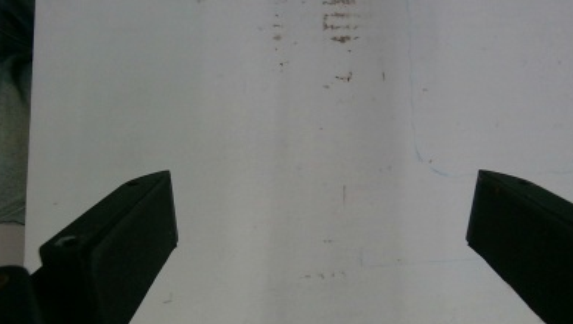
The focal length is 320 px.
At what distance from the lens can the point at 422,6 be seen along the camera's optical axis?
0.283 m

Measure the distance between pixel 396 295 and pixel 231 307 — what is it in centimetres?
13.4

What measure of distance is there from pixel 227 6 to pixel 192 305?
9.38 inches

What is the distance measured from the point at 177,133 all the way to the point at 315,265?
0.151m

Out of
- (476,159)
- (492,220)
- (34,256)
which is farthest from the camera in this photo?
(476,159)

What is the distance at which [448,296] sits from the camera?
0.265 meters

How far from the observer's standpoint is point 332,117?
266 mm

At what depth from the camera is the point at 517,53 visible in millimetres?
291

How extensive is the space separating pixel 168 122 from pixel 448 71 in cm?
24.3

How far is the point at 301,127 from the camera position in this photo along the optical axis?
0.262 meters

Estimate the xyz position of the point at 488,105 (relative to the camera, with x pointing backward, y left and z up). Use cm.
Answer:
(-28.3, -18.2, 5.1)

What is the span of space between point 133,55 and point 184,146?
0.270 feet

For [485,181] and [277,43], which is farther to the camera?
[277,43]

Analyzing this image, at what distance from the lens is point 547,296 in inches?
2.77

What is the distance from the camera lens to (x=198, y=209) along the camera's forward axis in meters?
0.249

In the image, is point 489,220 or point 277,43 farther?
point 277,43

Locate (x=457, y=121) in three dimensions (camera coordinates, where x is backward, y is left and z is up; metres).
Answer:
(-0.278, -0.151, 0.036)

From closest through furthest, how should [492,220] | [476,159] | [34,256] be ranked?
[492,220]
[34,256]
[476,159]

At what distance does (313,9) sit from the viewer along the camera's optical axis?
10.66 inches

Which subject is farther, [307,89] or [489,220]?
[307,89]

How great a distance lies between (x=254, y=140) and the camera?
0.257 m

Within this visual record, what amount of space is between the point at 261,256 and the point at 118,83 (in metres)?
0.174

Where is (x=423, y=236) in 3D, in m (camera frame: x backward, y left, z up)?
(-0.267, -0.116, -0.063)
